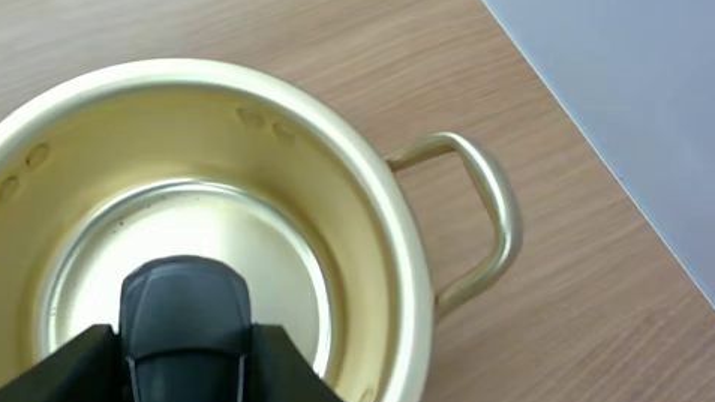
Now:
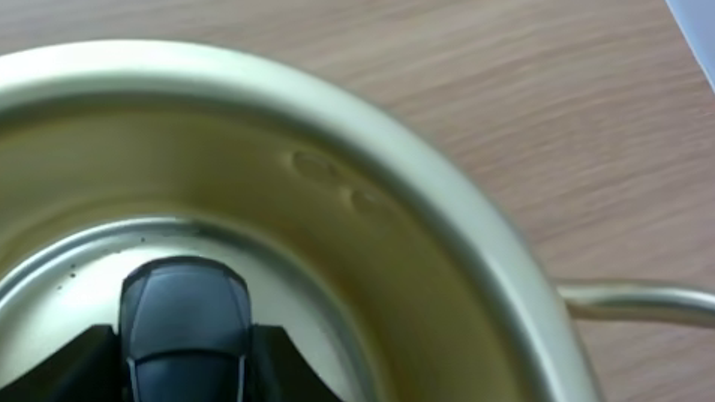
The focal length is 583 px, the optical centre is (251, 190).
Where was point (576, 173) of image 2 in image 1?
[441, 124]
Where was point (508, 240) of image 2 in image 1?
[349, 127]
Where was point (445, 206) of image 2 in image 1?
[314, 114]
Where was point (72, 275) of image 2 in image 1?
[121, 223]
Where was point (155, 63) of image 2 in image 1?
[161, 67]
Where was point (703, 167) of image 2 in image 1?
[527, 110]
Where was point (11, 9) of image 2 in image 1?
[67, 72]
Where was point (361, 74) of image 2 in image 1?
[293, 82]
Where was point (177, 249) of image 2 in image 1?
[187, 197]
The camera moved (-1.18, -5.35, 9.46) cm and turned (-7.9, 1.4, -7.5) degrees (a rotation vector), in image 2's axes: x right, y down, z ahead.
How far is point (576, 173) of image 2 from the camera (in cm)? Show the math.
Same point in image 1: (441, 124)
Lens distortion: small
With the camera's turn undone = (441, 124) rotated by (7.9, -1.4, 7.5) degrees = (442, 67)
Parallax in x = 442 - 576 = -134 px
Pixels from centre = 442 - 251 = 191 px
Depth = (focal length * move right - pixels from centre * move ahead) / parallax = (583 * (-1.18) - 191 * 9.46) / (-134) = (-687.94 - 1806.86) / (-134) = -2494.8 / (-134) = 18.6 cm
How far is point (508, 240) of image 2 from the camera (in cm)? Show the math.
Same point in image 1: (349, 127)
Lens distortion: small
With the camera's turn undone = (349, 127) rotated by (7.9, -1.4, 7.5) degrees = (349, 57)
Parallax in y = 57 - 240 = -183 px
Pixels from centre = 57 - 190 = -133 px
Depth = (focal length * move down - pixels from centre * move ahead) / parallax = (583 * (-5.35) - (-133) * 9.46) / (-183) = (-3119.05 - (-1258.18)) / (-183) = -1860.87 / (-183) = 10.2 cm
